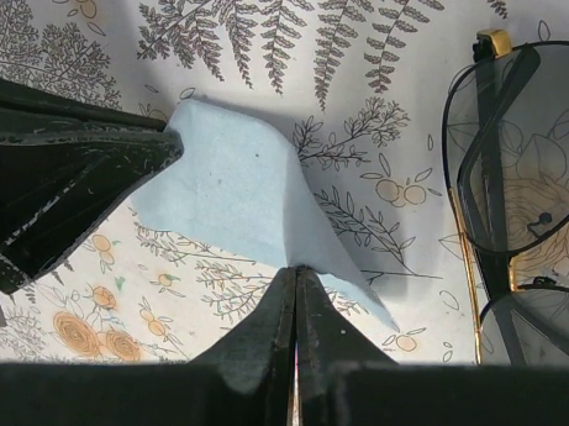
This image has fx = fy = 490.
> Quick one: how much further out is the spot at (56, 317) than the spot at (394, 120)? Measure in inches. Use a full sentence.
The camera's distance to the spot at (56, 317) is greater than its distance to the spot at (394, 120) by 6.4 in.
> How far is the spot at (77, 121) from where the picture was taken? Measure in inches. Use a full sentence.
In this image, the depth of the spot at (77, 121) is roughly 7.0 in.
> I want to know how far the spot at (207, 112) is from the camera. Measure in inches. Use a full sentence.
Relative to the camera, the spot at (207, 112) sits at a depth of 7.9 in.
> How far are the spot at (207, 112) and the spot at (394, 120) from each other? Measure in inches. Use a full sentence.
The vector from the spot at (207, 112) to the spot at (394, 120) has a length of 3.0 in.
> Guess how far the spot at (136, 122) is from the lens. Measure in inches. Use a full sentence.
The camera is separated from the spot at (136, 122) by 7.7 in.
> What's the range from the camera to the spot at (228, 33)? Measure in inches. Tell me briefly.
The depth of the spot at (228, 33) is 7.2 in.
